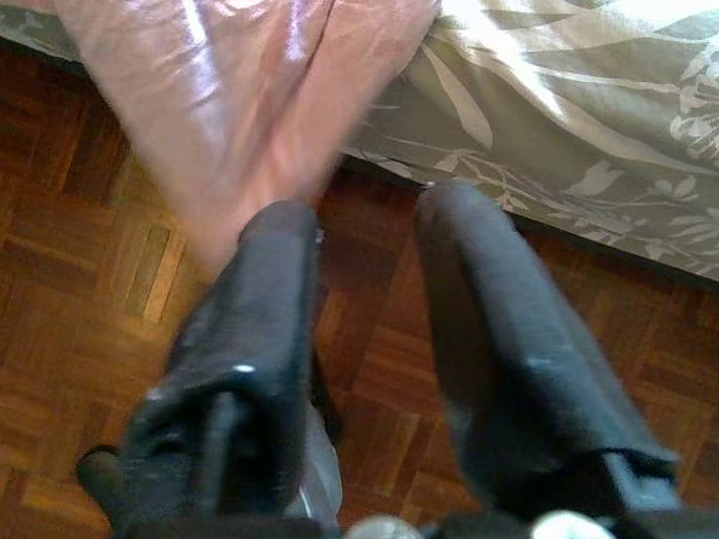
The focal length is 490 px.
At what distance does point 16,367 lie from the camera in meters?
0.701

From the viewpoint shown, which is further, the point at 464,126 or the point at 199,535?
the point at 464,126

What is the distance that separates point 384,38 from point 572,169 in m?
0.162

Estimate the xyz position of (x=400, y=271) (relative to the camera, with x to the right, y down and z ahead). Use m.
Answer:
(0.061, 0.003, 0.733)

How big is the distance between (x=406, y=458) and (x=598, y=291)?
400 millimetres

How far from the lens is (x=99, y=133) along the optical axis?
0.693m

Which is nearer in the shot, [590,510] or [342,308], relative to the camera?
[590,510]

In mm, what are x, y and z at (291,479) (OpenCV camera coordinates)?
(-11, 33, 76)

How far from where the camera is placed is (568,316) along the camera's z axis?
0.070 meters

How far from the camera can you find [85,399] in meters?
0.708

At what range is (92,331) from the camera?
706 millimetres

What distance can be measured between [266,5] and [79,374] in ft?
2.149

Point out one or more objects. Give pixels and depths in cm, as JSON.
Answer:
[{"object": "leaf-patterned sheet", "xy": [596, 115], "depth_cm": 28.7}]

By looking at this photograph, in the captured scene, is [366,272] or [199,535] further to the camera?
[366,272]

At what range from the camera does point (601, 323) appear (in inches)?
30.02

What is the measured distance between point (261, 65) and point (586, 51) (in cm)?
18.5

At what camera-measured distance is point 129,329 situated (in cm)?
70.9

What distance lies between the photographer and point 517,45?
267 millimetres
